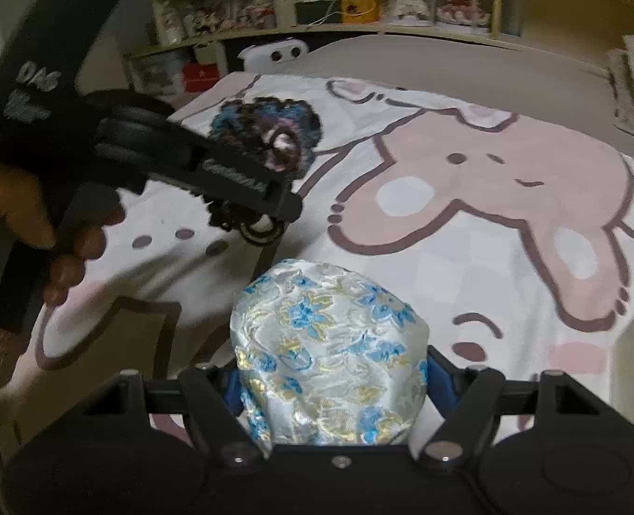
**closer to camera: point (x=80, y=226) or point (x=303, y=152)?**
point (x=80, y=226)

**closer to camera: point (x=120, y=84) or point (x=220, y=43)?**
point (x=220, y=43)

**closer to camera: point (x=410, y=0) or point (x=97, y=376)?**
point (x=97, y=376)

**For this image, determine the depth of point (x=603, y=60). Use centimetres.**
66.7 cm

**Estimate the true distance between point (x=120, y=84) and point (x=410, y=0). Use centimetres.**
143.0 cm

